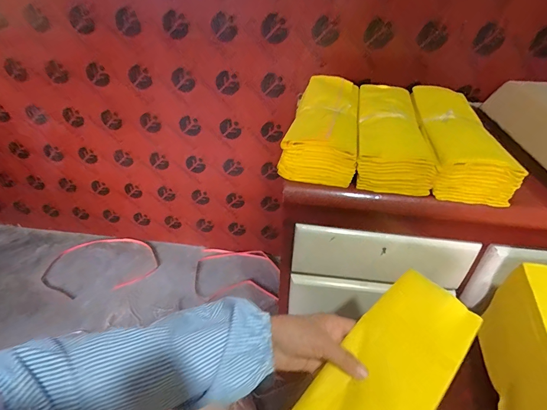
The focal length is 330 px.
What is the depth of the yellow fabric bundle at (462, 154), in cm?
63.9
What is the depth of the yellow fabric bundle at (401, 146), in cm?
66.1
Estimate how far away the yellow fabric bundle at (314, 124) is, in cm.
66.8
